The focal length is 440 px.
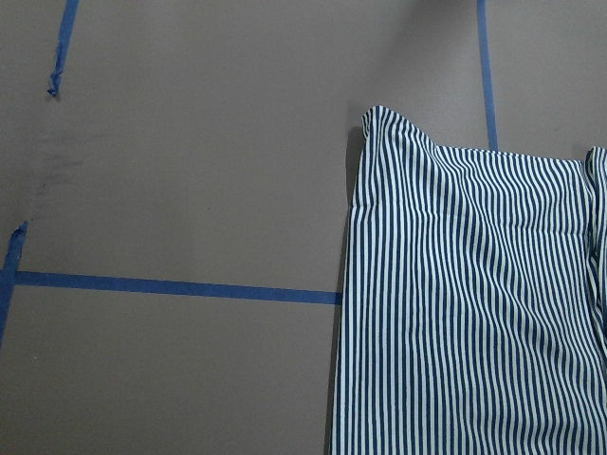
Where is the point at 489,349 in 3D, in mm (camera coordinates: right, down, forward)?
(154, 99, 365)

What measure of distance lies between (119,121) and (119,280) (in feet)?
0.434

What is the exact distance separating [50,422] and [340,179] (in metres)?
0.284

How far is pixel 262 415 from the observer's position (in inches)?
12.71

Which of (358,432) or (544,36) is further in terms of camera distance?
(544,36)

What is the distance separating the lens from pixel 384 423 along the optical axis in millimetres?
333

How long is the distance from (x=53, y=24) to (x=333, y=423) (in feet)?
1.321

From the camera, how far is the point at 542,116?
17.65 inches

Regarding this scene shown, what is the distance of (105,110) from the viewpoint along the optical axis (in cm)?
36.5

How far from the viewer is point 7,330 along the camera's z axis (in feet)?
1.010

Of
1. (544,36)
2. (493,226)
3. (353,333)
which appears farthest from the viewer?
(544,36)

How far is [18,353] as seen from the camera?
305 mm

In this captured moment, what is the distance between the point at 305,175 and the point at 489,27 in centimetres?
27.1

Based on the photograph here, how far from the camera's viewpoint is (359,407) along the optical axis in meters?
0.334

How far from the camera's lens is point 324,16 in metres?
0.432

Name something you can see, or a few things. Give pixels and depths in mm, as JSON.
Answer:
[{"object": "shirt", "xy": [474, 313], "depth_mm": 370}]

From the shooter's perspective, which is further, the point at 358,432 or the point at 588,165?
the point at 588,165

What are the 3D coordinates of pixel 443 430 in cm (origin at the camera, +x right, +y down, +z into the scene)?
(10.8, 15.6, 34.1)
